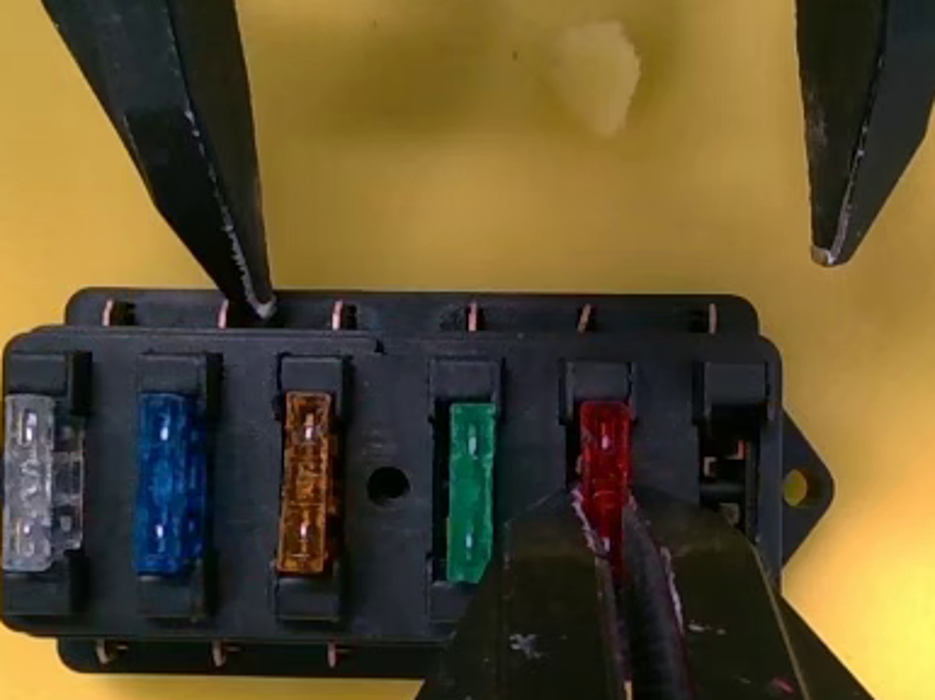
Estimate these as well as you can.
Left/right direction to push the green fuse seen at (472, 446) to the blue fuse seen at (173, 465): left.
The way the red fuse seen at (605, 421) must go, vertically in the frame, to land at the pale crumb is up.
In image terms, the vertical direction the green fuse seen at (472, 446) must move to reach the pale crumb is up.
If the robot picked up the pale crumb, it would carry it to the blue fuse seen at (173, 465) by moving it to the left in the frame.
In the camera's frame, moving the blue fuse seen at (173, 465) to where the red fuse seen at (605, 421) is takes 5 cm right, 1 cm up and 0 cm forward.
